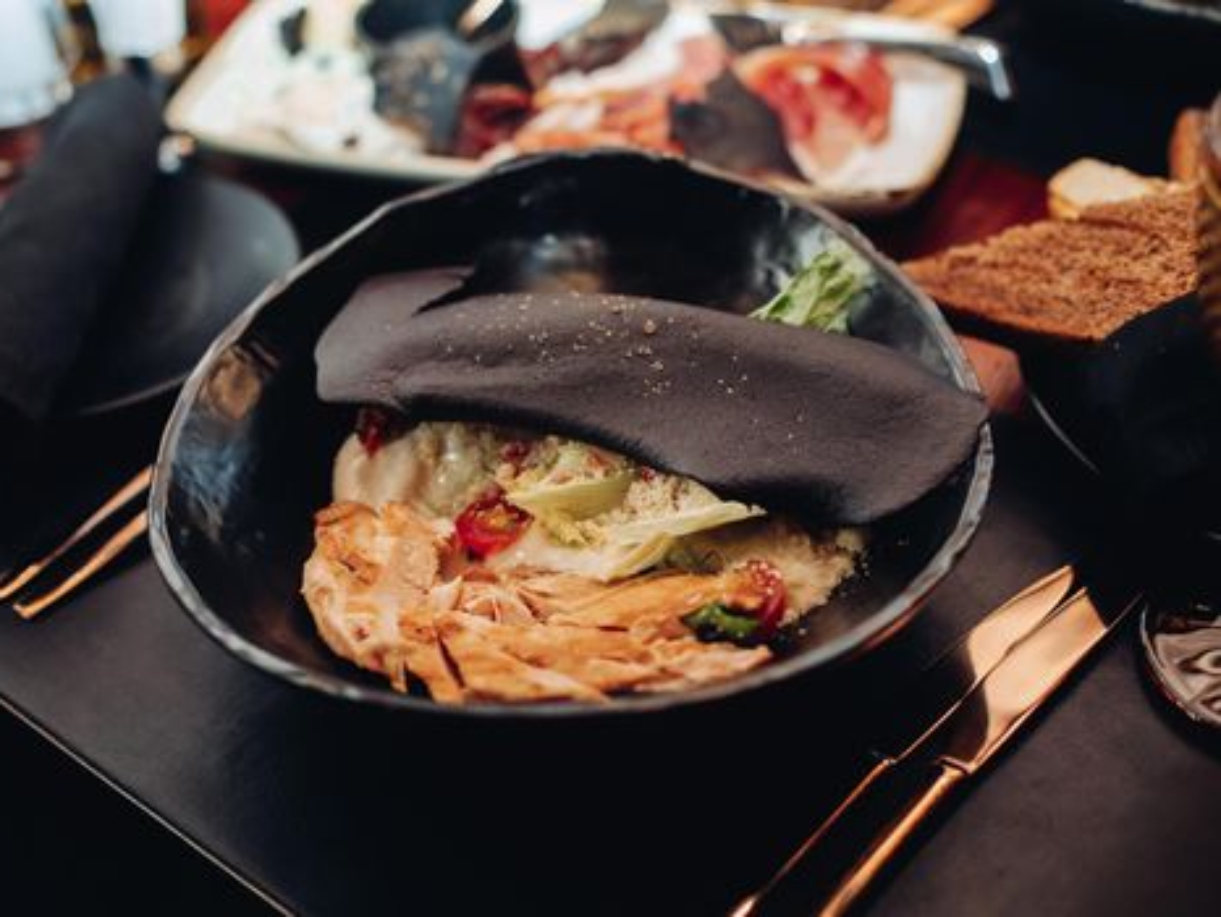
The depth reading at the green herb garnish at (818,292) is 52.2 cm.
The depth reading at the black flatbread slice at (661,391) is 49.0 cm.
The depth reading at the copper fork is 55.1 cm.
